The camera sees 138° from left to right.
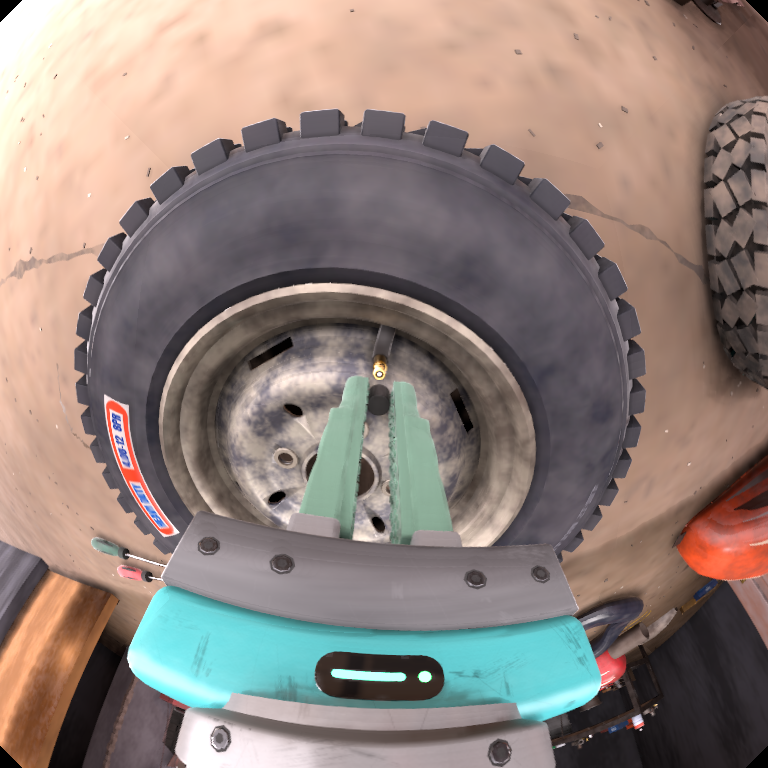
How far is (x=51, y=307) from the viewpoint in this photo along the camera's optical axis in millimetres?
277

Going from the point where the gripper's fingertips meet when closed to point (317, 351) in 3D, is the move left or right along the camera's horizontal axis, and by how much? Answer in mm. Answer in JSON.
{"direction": "left", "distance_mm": 48}

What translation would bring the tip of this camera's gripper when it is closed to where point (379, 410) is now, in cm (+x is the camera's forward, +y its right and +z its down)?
(-0.9, 0.0, 0.8)

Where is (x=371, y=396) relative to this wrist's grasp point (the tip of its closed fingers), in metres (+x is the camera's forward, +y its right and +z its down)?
(-0.011, -0.004, 0.001)

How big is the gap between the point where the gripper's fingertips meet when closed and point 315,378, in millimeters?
75

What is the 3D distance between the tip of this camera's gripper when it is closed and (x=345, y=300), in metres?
0.067

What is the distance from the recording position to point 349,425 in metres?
0.117

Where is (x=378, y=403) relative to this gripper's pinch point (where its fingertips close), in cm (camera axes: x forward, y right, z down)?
(-1.0, 0.0, 0.5)

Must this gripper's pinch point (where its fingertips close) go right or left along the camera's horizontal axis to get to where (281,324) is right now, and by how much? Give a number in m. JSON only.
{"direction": "left", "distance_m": 0.070}

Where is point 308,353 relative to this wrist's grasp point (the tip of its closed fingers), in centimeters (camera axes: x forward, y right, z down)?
(6.7, -5.5, -2.8)

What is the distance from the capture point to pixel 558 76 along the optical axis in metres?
0.182

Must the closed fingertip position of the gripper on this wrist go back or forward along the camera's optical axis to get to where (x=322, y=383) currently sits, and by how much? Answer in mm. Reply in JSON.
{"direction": "forward", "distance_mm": 58}

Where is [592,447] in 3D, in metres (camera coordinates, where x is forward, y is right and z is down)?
(0.210, 0.164, 0.050)

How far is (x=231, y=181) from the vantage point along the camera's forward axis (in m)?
0.141

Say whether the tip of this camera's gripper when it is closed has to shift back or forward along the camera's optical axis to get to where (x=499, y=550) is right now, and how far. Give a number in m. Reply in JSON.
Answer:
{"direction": "back", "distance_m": 0.109}

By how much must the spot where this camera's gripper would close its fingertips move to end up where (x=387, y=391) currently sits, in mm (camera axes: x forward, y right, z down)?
(-4, 4, -1)

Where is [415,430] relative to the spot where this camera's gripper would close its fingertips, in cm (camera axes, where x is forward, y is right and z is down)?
(-4.7, 1.5, 1.3)

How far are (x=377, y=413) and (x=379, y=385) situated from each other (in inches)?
0.60
